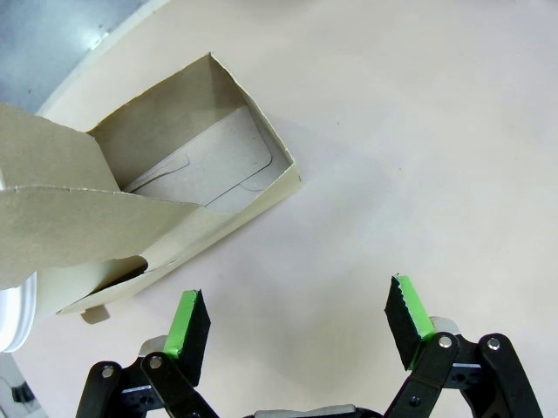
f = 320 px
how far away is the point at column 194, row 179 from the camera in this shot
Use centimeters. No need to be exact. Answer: I'd estimate 25 centimeters.
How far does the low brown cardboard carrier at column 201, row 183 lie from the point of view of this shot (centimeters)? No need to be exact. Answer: Its depth is about 25 centimeters.
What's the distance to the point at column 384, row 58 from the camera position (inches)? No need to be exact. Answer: Somewhere near 9 inches.
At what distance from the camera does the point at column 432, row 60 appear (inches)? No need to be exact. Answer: Somewhere near 9 inches.
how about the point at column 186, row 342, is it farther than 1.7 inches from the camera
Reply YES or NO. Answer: YES
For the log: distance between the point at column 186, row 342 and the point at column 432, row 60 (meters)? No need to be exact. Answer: Somewhere around 0.28 meters.
